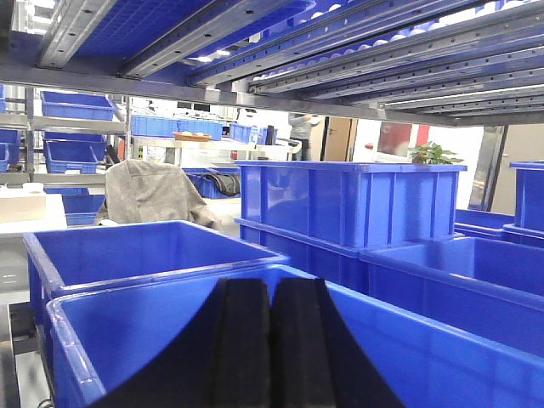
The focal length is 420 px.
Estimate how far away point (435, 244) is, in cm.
82.1
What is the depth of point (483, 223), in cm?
112.7
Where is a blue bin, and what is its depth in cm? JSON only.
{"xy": [350, 204], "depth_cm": 76.9}
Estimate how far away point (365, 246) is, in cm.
77.1
